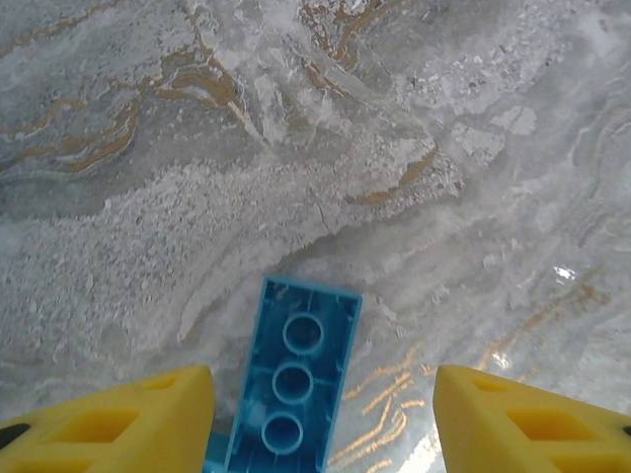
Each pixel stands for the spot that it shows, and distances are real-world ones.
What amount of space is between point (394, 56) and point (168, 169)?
0.095 m

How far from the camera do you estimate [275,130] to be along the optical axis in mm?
149

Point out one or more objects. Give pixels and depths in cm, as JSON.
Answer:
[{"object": "worktop", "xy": [292, 147], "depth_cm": 14.9}, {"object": "light blue brick", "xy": [298, 386], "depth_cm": 12.8}]

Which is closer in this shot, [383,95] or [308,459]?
[308,459]

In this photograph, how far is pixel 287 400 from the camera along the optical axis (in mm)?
124

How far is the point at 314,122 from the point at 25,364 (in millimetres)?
140

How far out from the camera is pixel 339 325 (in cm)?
12.9

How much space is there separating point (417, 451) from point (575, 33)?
17.0 centimetres

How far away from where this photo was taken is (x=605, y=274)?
149 millimetres

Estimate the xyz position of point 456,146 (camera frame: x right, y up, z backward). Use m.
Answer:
(0.053, 0.034, -0.150)

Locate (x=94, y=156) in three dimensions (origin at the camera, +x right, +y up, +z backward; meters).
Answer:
(-0.083, 0.030, -0.148)

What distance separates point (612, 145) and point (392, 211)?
8.9cm

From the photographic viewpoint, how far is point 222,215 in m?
0.148

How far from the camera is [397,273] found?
0.148 m

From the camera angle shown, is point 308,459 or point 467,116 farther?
point 467,116

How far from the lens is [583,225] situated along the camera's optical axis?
0.150 meters

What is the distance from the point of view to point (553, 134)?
150mm
